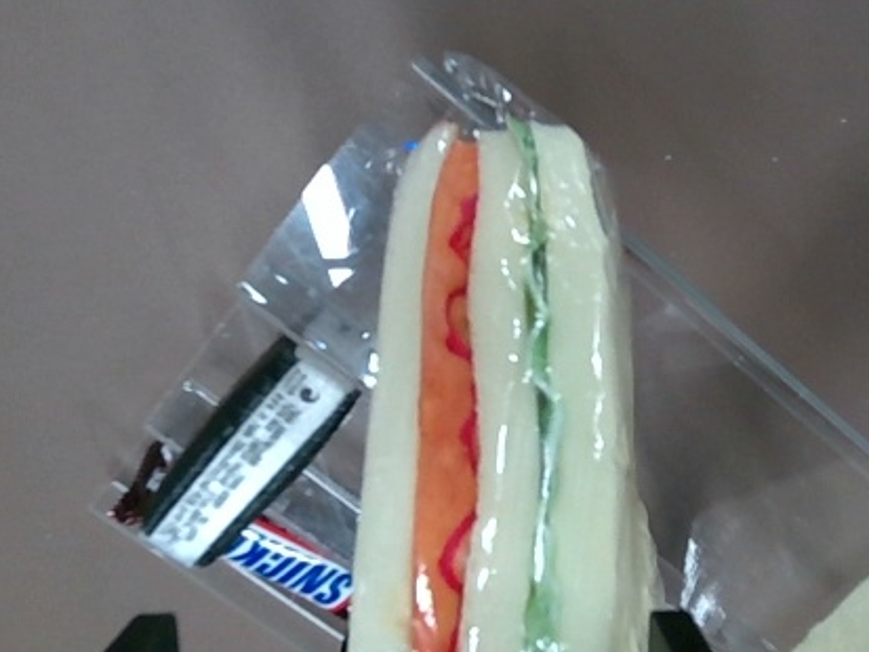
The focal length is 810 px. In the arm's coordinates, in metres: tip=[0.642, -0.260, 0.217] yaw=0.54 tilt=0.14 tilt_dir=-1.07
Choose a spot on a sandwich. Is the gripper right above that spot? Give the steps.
Sandwich: pixel (508, 573)
Where the gripper would land: (421, 620)
Gap right in the image ~ 0.017 m
Gap up in the image ~ 0.011 m
Image right, in the arm's axes = (cos(yaw), sin(yaw)) = (cos(0.54), sin(0.54)) = (0.858, 0.514)
Image up, in the arm's axes = (-sin(yaw), cos(yaw)) = (-0.514, 0.858)
Move = gap right * image right + gap up * image up = 0.017 * (0.858, 0.514) + 0.011 * (-0.514, 0.858) = (0.009, 0.018) m
Goal = tip + move = (0.642, -0.260) + (0.009, 0.018) = (0.651, -0.242) m
Length of the move = sqrt(0.009**2 + 0.018**2) = 0.02012 m
Lined up (within 0.02 m)? 0.02012 >= 0.02, so no
